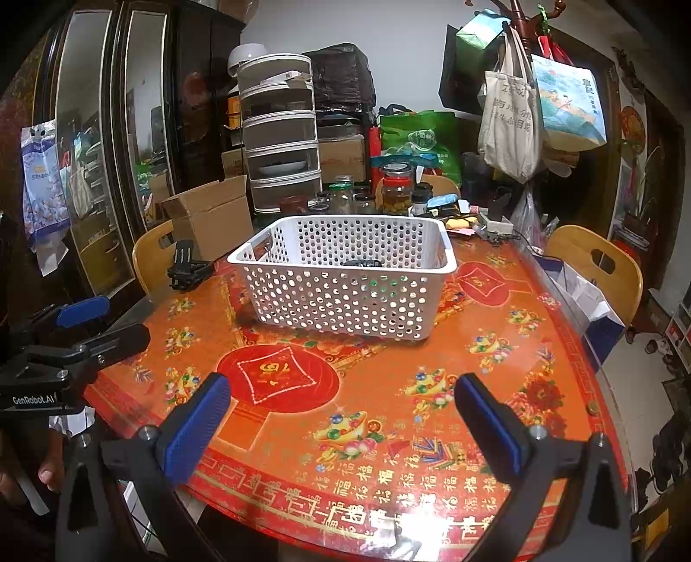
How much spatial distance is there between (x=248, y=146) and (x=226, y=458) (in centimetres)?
81.6

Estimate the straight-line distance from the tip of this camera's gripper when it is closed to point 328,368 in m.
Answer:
0.220

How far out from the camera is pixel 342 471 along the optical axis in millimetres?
221

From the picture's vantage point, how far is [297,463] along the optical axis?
230 millimetres

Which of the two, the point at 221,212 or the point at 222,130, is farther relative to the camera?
the point at 222,130

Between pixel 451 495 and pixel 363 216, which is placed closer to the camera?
pixel 451 495

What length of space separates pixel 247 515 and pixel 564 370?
1.442 ft

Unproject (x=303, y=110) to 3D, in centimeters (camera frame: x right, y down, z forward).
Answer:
(-11.7, -55.9, 65.0)

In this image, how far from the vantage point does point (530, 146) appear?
61.0cm

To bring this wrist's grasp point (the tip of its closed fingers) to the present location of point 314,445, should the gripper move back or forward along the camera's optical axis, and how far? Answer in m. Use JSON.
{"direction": "forward", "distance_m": 0.119}

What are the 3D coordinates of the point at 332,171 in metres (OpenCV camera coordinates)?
(-0.043, -0.566, 1.107)

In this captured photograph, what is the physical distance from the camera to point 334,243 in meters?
0.512

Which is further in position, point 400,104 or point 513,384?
point 400,104

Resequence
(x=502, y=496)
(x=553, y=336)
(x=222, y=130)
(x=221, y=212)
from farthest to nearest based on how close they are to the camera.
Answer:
(x=222, y=130) → (x=221, y=212) → (x=553, y=336) → (x=502, y=496)

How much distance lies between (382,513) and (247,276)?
0.330m

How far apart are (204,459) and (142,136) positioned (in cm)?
237.3

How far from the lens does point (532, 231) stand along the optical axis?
2.515 ft

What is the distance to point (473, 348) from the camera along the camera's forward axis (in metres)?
0.344

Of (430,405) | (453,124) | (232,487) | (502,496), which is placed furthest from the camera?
(453,124)

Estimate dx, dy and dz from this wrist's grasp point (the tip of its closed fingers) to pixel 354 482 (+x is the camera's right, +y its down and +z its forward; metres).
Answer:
(0.011, 0.142, 0.081)

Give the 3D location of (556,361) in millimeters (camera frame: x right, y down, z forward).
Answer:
(322, 97, 293)

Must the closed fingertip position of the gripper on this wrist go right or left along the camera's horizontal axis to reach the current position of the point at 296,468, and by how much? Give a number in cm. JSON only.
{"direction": "left", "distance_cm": 4.7}

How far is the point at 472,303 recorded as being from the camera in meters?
0.431

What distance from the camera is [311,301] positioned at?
34.6 centimetres

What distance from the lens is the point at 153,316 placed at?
1.510ft

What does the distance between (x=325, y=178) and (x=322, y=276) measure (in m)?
0.969

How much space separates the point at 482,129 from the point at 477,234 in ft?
1.435
